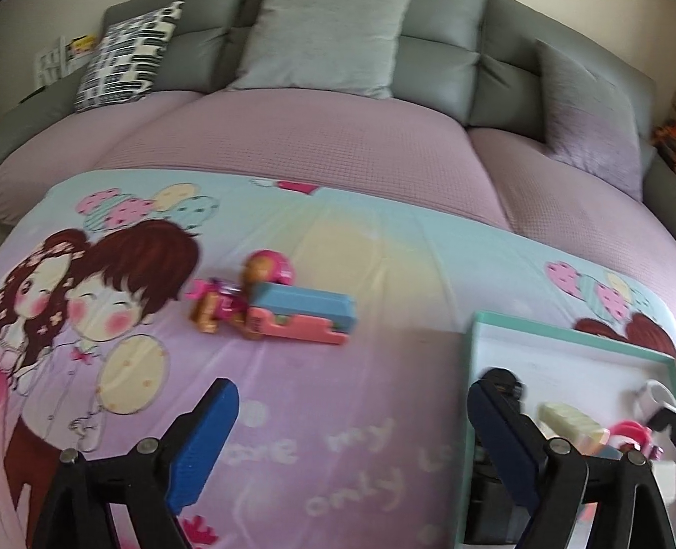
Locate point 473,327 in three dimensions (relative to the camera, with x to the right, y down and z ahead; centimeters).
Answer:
(9.5, 3.7, 20.0)

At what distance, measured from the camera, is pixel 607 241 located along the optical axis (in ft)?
1.246

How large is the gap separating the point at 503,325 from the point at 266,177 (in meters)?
0.326

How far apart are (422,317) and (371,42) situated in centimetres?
72.0

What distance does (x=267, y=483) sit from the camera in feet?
0.485

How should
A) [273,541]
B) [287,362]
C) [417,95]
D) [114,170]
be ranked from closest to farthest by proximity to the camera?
[273,541]
[287,362]
[114,170]
[417,95]

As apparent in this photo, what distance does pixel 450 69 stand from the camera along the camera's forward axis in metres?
0.698

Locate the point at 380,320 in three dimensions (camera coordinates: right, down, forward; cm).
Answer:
(3.2, 3.5, 23.2)

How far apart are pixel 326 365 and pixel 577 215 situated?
1.644 feet

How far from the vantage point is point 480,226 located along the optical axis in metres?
0.339

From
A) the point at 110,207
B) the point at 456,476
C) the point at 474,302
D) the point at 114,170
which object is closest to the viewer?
the point at 456,476

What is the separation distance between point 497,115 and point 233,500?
981 millimetres

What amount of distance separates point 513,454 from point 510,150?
72.2cm

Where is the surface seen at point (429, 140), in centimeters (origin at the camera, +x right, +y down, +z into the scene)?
(16.9, -25.5, 52.4)

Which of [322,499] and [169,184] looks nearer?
[322,499]

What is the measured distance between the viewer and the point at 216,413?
8.7 cm

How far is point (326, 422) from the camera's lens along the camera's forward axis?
178mm

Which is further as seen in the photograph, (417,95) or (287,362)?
(417,95)

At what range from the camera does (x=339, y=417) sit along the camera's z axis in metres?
0.181

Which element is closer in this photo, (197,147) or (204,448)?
(204,448)

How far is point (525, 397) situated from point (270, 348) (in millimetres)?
195

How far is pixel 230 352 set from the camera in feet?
0.670

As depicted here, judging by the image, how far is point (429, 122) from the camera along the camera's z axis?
61.5 cm
